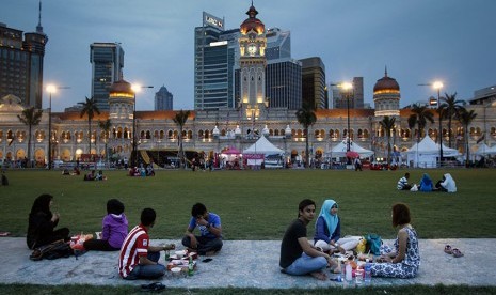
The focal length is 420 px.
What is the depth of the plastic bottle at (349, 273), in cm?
666.4
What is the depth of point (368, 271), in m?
6.746
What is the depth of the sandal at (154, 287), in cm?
614.1
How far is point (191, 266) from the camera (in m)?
6.918
